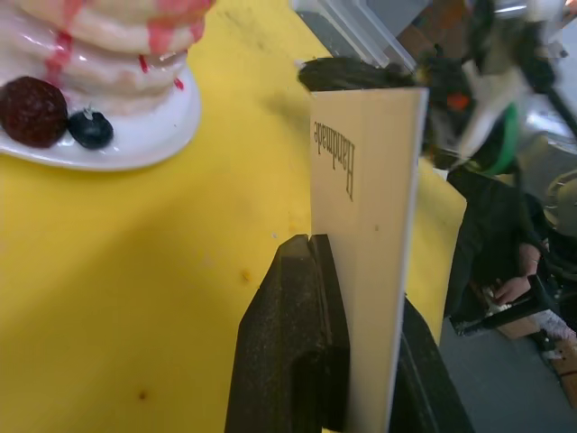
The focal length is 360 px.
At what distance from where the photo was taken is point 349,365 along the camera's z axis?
0.06 m

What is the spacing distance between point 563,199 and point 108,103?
0.29m

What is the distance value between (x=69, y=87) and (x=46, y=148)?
22 millimetres

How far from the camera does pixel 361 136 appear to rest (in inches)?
2.37

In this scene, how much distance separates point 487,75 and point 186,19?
6.11 inches

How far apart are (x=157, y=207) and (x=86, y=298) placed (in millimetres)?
46

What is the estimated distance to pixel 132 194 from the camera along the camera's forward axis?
0.14 meters

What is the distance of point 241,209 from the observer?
17.0cm

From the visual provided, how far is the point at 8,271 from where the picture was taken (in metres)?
0.10

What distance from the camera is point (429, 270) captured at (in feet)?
0.88

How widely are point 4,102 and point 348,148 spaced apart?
0.334ft

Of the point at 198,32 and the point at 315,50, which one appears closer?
the point at 198,32

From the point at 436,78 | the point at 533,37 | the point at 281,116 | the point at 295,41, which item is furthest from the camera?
the point at 295,41

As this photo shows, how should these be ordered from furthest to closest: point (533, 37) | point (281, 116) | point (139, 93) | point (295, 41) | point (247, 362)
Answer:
point (295, 41)
point (281, 116)
point (533, 37)
point (139, 93)
point (247, 362)

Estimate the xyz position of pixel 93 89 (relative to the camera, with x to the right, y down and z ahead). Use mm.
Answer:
(-67, -43, 119)

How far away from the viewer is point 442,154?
20.6cm

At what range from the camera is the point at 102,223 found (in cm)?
12.2

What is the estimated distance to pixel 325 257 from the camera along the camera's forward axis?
75 millimetres

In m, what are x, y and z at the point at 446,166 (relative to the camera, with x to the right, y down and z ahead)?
(0.094, -0.030, 0.212)

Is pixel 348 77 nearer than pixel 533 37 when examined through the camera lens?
No

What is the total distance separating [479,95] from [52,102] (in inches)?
7.88

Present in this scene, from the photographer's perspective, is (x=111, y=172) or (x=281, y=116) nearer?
(x=111, y=172)

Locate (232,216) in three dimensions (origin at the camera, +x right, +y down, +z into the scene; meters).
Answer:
(-0.027, 0.000, 0.164)
